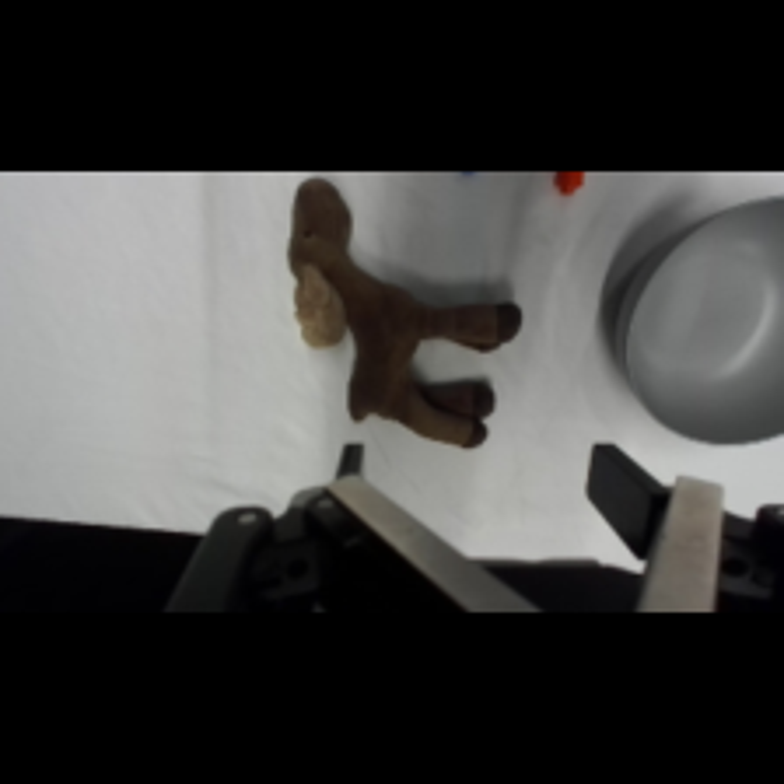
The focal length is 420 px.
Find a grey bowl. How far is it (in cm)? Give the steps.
Pixel: (701, 323)
Edge pixels: (700, 225), (700, 439)
Span in pixels = 439 - 225 = 214 px
True span ≈ 16.4 cm
Distance from the camera = focal length · true span / span in pixels = 420 · 16.4 / 214 = 32.2 cm
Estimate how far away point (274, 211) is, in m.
0.335
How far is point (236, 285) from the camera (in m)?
0.355
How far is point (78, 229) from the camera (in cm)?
34.4
